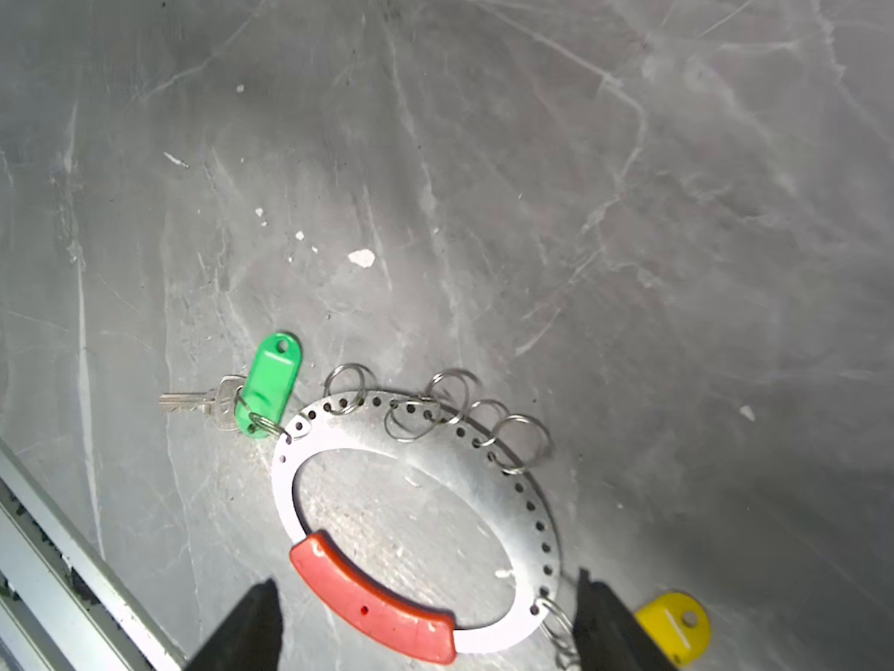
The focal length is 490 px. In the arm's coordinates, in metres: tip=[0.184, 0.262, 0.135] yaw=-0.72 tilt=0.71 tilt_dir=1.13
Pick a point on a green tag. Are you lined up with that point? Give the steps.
Green tag: at (272, 381)
Going straight down, the gripper lands at: (485, 514)
Offset right in the image ≈ -0.100 m
Offset up in the image ≈ 0.055 m
Image right, in the arm's axes = (cos(yaw), sin(yaw)) = (cos(-0.72), sin(-0.72)) = (0.752, -0.659)
Image up, in the arm's axes = (-sin(yaw), cos(yaw)) = (0.659, 0.752)
Move = offset right × image right + offset up × image up = -0.100 × (0.752, -0.659) + 0.055 × (0.659, 0.752) = (-0.039, 0.107) m
New position = tip + move = (0.184, 0.262) + (-0.039, 0.107) = (0.145, 0.369) m
Length of the move = √((-0.039)² + 0.107²) = 0.114 m
Lined up (within 0.02 m)? 0.114 ≥ 0.02, so no
